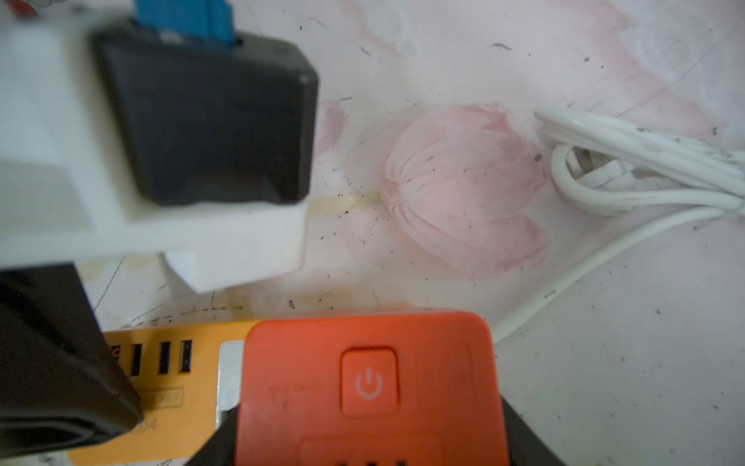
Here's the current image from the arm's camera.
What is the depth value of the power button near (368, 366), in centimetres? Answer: From the lens, the power button near (368, 366) is about 5.7 centimetres away.
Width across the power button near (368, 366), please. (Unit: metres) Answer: Measured across, the power button near (368, 366) comes to 0.012 metres.
